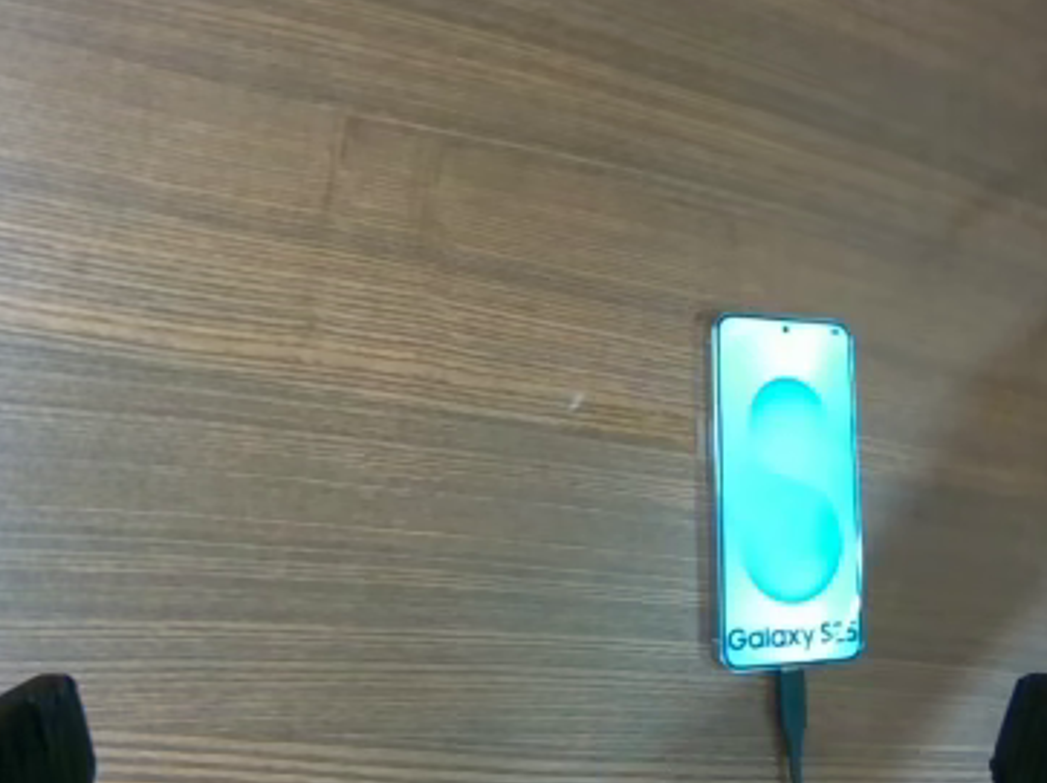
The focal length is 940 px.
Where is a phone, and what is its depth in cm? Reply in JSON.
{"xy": [785, 359], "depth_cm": 39.8}
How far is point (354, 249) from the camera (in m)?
0.343
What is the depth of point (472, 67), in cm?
37.0
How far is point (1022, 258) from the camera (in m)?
0.473
